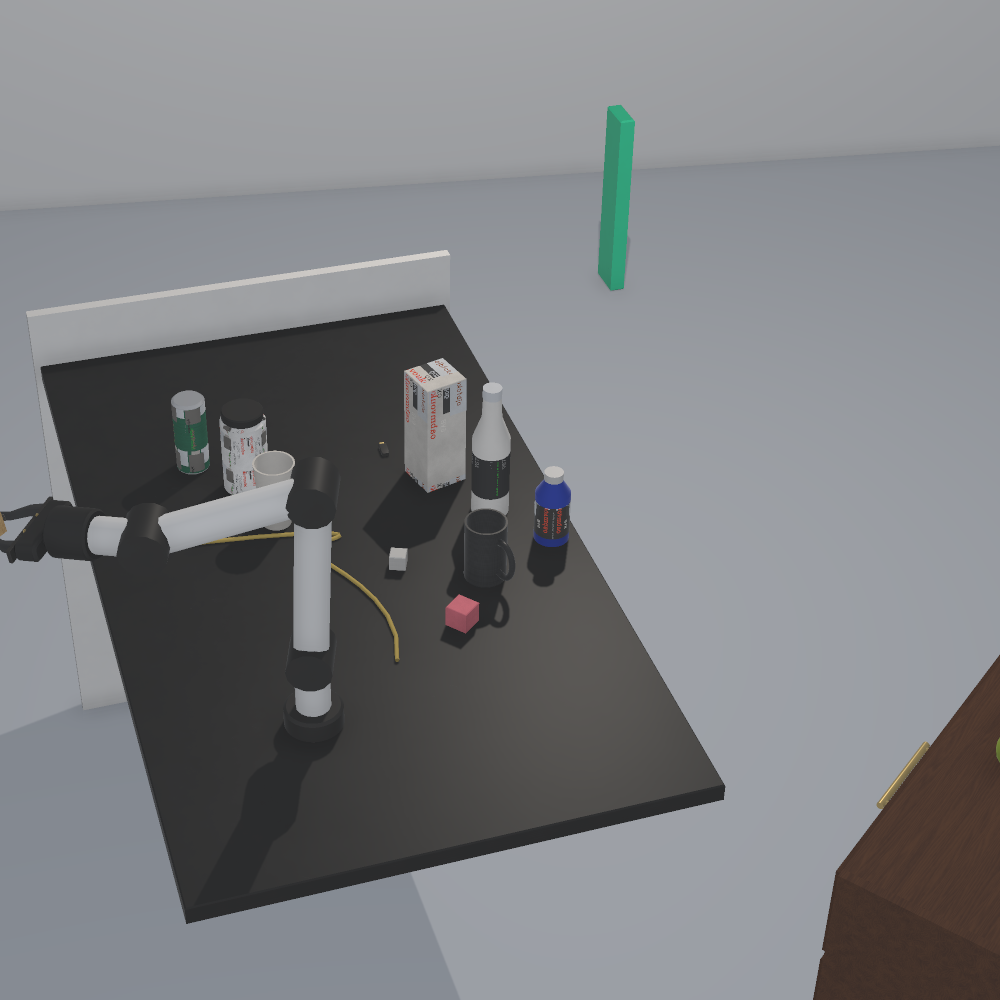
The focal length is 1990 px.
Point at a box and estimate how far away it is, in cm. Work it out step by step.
Location: (435, 424)
Opposite edges: (435, 360), (435, 489)
Size in the image = 489 − 360 = 129 px
Real size ≈ 21.2 cm
Distance = focal length × real size / size in the image = 1990 × 21.2 / 129 = 327.0 cm
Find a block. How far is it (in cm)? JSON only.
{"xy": [462, 613], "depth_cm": 290.6}
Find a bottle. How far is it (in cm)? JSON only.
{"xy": [552, 509], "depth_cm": 304.9}
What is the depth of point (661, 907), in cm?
357.7
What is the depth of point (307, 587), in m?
2.588
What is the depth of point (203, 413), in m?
3.169
